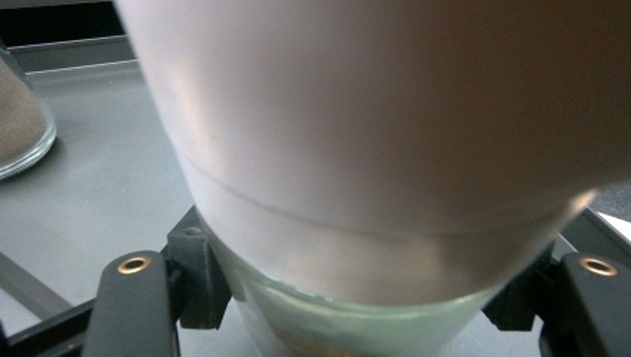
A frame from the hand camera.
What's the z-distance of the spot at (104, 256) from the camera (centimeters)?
14.9 cm

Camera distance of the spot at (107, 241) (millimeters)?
155 mm

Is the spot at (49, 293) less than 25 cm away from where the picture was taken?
yes

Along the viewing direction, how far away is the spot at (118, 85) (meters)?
0.261 m

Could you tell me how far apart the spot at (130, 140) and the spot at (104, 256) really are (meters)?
0.090 m

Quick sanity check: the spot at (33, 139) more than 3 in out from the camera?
yes

